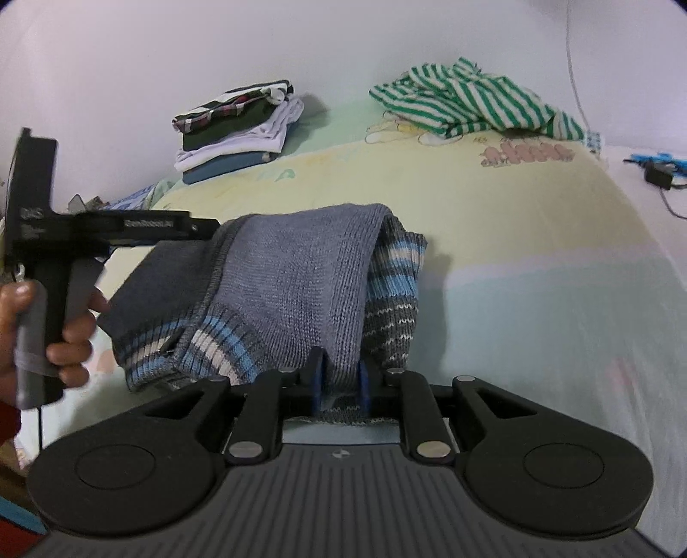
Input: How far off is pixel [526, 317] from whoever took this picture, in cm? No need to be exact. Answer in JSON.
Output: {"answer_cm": 19}
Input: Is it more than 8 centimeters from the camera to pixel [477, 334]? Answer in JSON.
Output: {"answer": true}
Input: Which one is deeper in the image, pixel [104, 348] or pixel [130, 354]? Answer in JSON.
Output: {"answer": "pixel [104, 348]"}
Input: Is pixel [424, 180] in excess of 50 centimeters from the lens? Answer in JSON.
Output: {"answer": false}
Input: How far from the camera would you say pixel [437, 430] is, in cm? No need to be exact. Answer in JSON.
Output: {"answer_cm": 6}
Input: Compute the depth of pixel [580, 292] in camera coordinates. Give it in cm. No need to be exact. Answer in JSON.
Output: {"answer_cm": 18}
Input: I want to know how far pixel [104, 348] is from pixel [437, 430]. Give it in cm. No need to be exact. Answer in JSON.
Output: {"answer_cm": 38}
